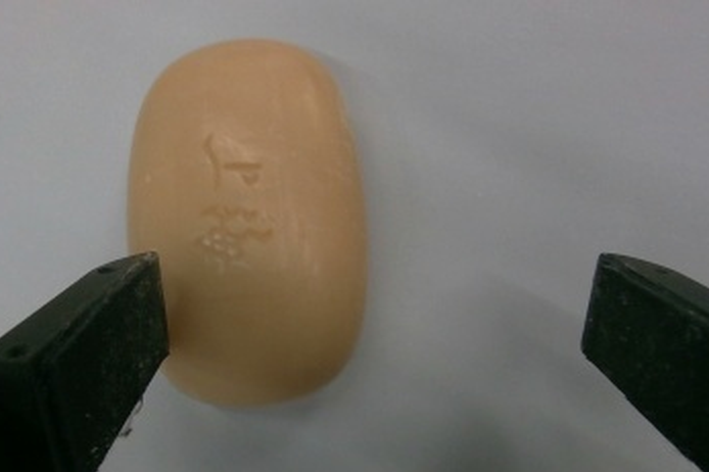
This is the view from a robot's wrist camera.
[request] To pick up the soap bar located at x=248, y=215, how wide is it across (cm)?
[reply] 5.5 cm
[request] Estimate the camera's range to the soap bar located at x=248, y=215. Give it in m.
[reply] 0.097 m
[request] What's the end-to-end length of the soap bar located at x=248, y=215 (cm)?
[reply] 8.5 cm
